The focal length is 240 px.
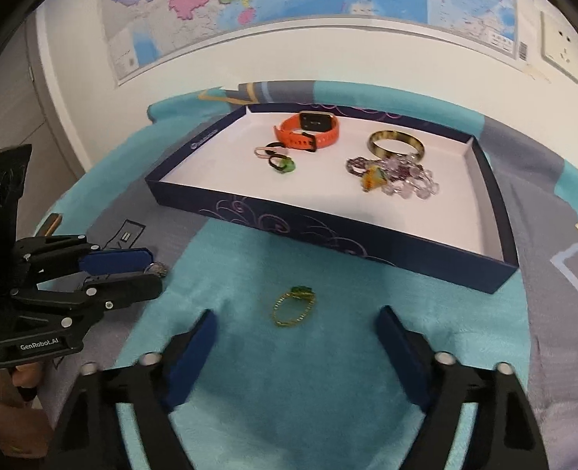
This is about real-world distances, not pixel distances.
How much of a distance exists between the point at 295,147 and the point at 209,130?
109 millimetres

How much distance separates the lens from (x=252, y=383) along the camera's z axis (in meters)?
0.100

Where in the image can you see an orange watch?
(309, 132)

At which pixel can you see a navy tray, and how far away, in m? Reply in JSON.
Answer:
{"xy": [332, 236], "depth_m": 0.137}

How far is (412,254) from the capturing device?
0.118 metres

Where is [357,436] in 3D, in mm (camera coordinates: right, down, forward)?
(31, 92, 75)

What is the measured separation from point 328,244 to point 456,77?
1.014 feet

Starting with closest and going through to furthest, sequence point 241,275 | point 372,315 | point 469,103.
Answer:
point 372,315 < point 241,275 < point 469,103

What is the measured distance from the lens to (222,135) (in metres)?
0.269

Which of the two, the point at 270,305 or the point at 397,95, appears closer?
the point at 270,305

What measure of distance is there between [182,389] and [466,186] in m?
0.258

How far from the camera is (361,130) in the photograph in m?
0.247

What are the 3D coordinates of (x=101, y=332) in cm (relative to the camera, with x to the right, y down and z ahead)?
(-14.1, 6.9, 12.4)

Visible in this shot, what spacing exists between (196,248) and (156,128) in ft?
1.326

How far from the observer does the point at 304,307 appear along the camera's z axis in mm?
125

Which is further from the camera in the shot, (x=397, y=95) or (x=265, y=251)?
(x=397, y=95)

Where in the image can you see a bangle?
(396, 145)

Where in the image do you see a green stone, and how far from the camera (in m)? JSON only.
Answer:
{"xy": [295, 305], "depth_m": 0.127}

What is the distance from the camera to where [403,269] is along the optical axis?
0.131 meters

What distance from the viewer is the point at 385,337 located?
0.095m

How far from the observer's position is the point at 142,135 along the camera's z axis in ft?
1.321
